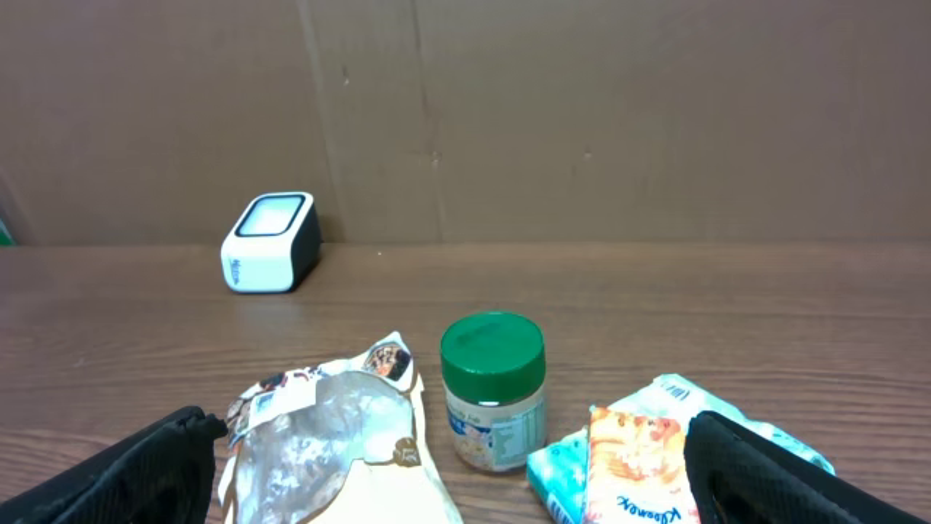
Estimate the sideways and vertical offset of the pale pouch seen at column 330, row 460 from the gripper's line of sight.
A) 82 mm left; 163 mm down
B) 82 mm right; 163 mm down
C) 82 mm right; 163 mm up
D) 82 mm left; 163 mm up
A
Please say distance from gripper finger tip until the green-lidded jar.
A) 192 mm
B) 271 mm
A
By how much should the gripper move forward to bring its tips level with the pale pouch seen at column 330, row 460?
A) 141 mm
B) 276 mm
A
